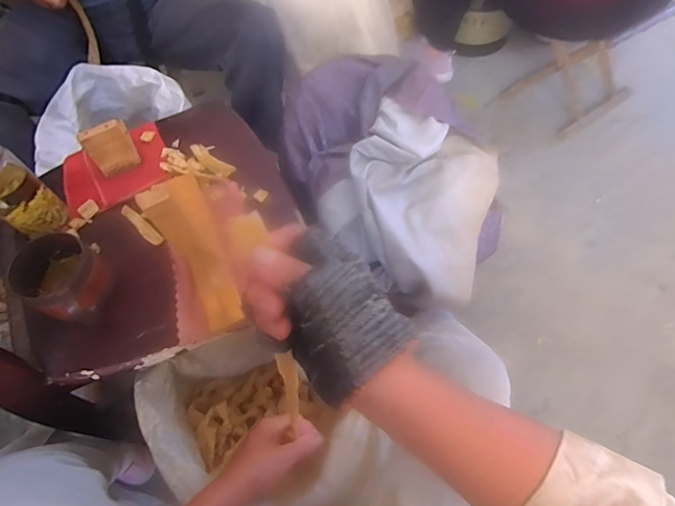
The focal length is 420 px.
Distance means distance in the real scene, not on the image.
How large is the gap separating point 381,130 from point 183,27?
1.769 ft

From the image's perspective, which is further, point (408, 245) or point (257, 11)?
point (257, 11)

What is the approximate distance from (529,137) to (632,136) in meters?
0.31

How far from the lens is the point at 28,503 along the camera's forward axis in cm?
44.0

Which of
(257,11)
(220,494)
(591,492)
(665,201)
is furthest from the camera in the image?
(665,201)

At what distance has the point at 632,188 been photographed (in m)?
1.15

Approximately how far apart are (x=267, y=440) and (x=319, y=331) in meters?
0.30

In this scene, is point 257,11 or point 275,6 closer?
point 257,11

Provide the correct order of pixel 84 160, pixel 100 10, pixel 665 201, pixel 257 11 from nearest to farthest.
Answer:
1. pixel 84 160
2. pixel 257 11
3. pixel 100 10
4. pixel 665 201

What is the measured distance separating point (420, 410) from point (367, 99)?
64.1 centimetres

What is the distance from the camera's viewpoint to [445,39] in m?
1.31

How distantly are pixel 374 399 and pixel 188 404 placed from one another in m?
0.50

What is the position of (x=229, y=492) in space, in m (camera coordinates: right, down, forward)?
(-0.112, 0.249, 0.434)

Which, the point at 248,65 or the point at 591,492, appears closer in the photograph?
the point at 591,492

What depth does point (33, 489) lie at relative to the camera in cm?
44.9

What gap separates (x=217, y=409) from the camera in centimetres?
65.6

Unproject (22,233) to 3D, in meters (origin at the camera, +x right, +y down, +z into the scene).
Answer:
(-0.450, -0.028, 0.598)

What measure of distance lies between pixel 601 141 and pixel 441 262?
0.85m

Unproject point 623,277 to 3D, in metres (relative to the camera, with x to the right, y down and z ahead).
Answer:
(0.663, 0.058, 0.972)

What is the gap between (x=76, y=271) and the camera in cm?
53.0

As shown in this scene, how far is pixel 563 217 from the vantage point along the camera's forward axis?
1.10m

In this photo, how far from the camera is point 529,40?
1522mm

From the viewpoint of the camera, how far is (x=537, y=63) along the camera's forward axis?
1.43 m
